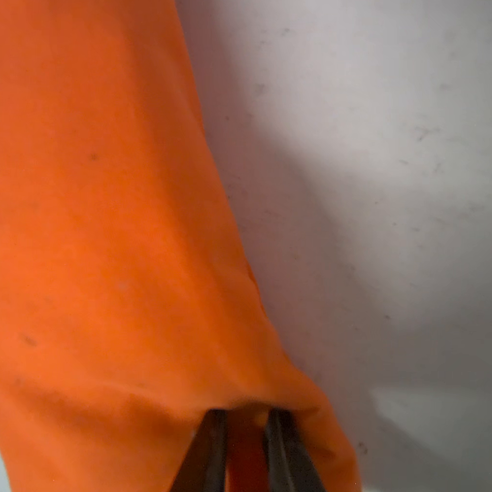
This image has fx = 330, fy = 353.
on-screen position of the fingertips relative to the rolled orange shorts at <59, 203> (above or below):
below
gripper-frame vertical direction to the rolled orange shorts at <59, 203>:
up
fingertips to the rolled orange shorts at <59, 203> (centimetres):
8
